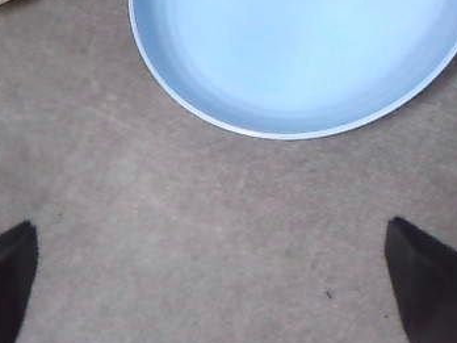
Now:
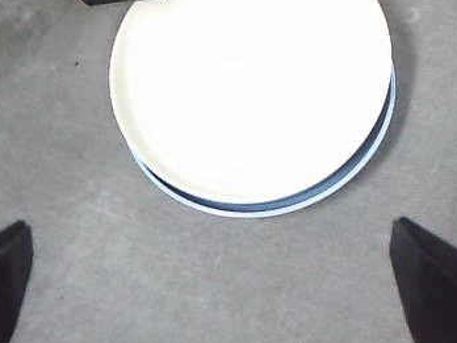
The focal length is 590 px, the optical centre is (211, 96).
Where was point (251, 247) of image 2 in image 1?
[281, 171]
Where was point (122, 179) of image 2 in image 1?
[132, 81]
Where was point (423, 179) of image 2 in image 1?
out of view
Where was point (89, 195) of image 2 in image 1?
[94, 97]
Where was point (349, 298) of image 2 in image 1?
hidden
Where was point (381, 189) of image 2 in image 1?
[452, 109]
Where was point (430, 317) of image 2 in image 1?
on the gripper
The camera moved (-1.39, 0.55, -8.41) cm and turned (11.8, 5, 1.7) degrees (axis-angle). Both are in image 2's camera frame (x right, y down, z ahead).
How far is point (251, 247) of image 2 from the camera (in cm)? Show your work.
In image 1: (281, 171)
Lens distortion: small
With the camera's turn undone = (281, 171) rotated by (-11.8, -5, -1.7) degrees = (235, 297)
Parallax in y = 297 - 247 = 50 px
Pixels from centre = 297 - 96 = 201 px
Depth = (focal length * move down - pixels from centre * move ahead) / parallax = (590 * 0.55 - 201 * (-8.41)) / 50 = (324.5 - (-1690.41)) / 50 = 2014.91 / 50 = 40.3 cm
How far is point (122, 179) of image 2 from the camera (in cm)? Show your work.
In image 1: (132, 81)
Lens distortion: small
With the camera's turn undone = (132, 81) rotated by (-11.8, -5, -1.7) degrees = (78, 208)
Parallax in x = 78 - 122 = -44 px
Pixels from centre = 78 - 211 = -133 px
Depth = (focal length * move right - pixels from centre * move ahead) / parallax = (590 * (-1.39) - (-133) * (-8.41)) / (-44) = (-820.1 - 1118.53) / (-44) = -1938.63 / (-44) = 44.1 cm
